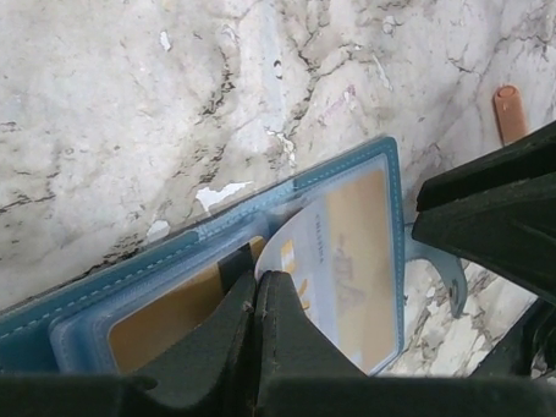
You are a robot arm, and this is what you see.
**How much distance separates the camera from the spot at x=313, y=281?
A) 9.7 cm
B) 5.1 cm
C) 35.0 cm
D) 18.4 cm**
D)

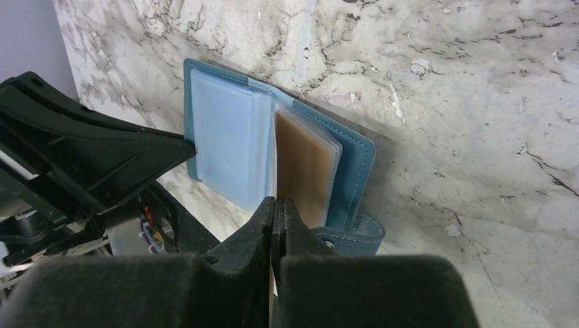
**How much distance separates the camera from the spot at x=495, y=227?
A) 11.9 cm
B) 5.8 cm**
A)

